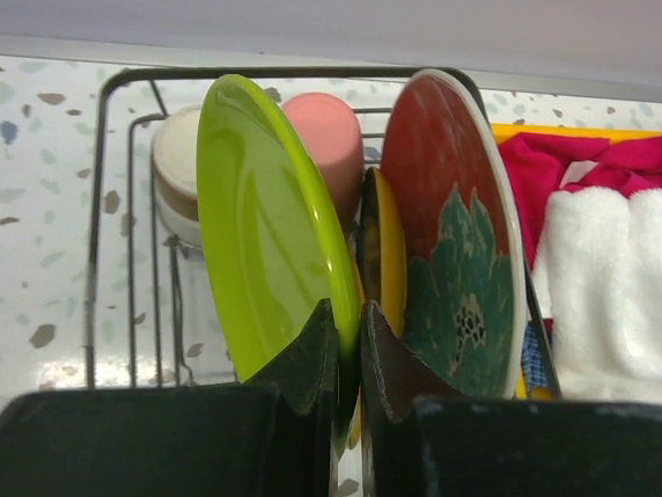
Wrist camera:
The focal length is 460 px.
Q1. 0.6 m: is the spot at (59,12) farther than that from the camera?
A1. no

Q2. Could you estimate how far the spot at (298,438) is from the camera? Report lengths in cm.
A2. ~4.6 cm

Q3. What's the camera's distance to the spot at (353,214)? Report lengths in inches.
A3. ~13.0 in

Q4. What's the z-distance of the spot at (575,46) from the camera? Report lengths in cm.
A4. ~46.2 cm

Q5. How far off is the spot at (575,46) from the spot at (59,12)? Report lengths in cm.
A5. ~49.4 cm

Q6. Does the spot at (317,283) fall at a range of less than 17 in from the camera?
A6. yes

